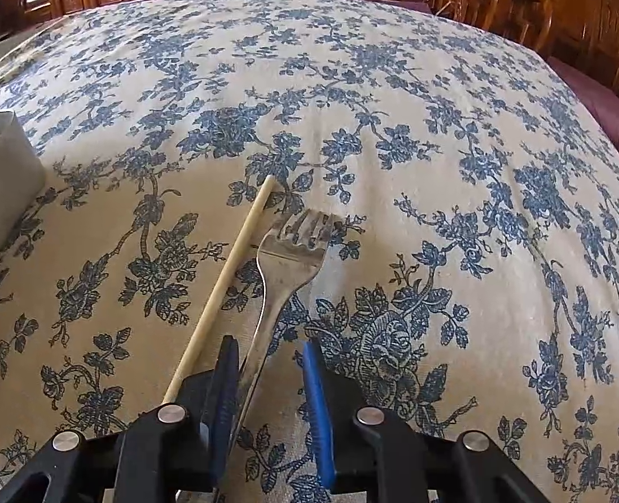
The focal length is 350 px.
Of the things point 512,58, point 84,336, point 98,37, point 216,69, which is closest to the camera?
point 84,336

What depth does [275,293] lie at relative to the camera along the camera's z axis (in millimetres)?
147

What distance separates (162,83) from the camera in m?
0.260

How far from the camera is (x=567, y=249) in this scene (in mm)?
181

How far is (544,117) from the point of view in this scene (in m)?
0.291

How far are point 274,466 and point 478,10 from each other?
882 mm

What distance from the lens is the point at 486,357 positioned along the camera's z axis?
13.7 centimetres

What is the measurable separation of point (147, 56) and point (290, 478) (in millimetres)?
391

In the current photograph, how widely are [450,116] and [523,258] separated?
14.0 centimetres

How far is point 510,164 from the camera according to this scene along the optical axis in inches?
8.84

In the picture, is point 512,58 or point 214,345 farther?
point 512,58

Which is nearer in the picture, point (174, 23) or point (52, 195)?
point (52, 195)

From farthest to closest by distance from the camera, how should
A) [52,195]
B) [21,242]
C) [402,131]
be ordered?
[402,131] > [52,195] > [21,242]

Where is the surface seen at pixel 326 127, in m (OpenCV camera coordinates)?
(0.013, -0.084, 0.225)

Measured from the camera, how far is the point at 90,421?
0.106 metres

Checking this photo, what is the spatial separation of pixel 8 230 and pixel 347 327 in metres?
0.204

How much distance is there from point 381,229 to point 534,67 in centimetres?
48.0

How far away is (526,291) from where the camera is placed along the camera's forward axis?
15.9 centimetres

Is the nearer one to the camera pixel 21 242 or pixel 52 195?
pixel 21 242

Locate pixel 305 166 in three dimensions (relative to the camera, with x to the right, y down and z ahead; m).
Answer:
(-0.002, -0.049, 0.199)

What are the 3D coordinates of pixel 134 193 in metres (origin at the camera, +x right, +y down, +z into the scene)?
(-0.099, -0.034, 0.179)

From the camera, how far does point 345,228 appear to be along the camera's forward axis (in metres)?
0.172
